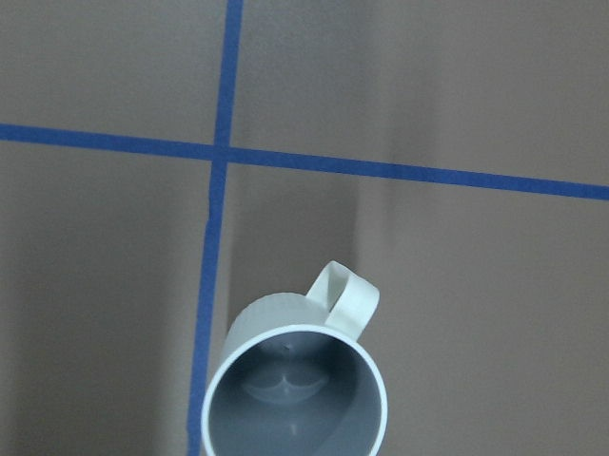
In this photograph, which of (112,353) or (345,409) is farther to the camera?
(112,353)

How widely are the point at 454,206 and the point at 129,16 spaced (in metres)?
0.24

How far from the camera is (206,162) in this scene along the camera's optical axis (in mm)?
280

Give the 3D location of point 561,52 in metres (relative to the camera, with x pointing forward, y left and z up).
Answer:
(0.302, -0.177, 0.120)

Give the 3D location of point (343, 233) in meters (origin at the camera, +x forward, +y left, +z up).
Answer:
(0.292, -0.025, -0.004)

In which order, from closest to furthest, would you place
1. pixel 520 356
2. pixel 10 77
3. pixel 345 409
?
pixel 345 409 < pixel 10 77 < pixel 520 356

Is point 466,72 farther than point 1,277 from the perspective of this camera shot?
Yes

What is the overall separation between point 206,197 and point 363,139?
109 mm

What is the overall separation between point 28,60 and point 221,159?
129mm

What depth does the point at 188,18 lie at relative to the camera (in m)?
0.28

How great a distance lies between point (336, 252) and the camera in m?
0.29

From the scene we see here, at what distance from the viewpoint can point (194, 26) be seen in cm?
27.6

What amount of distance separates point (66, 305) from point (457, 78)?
293mm

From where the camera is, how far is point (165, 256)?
0.28 metres

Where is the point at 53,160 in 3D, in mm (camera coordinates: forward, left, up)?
(270, 155, 41)

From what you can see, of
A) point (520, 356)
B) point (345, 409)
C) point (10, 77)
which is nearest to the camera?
point (345, 409)

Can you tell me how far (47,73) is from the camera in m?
0.27

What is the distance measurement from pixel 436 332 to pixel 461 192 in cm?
9.8

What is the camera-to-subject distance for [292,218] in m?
0.29

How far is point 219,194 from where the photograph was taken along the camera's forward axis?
282 millimetres

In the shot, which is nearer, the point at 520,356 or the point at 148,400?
the point at 148,400

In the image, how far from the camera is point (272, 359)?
287mm

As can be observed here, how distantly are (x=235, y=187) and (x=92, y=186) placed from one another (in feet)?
0.29
